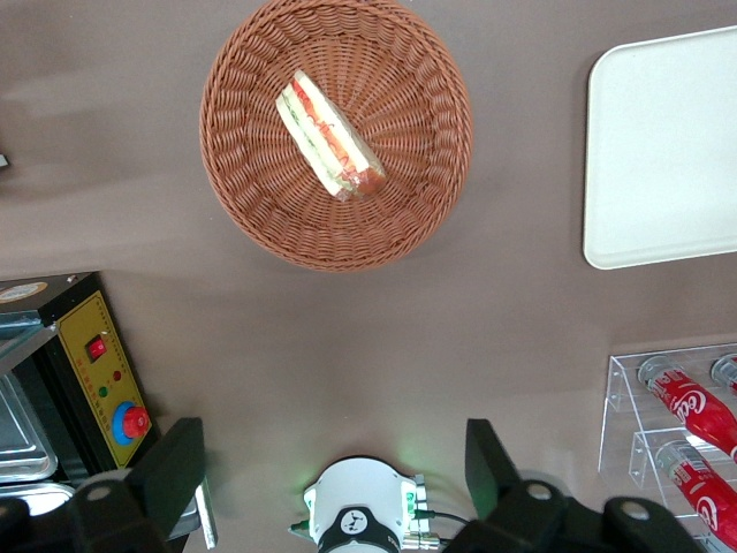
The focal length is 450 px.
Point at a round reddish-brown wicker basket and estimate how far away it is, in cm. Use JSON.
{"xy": [248, 173], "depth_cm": 52.9}
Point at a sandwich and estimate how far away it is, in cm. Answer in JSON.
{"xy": [328, 137], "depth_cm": 43.4}
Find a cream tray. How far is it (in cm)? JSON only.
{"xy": [668, 151], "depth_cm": 53.3}
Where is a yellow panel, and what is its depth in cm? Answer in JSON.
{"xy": [98, 369], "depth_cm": 57.0}
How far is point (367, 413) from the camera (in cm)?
69.1
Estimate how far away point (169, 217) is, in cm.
56.7
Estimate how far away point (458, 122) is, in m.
0.47
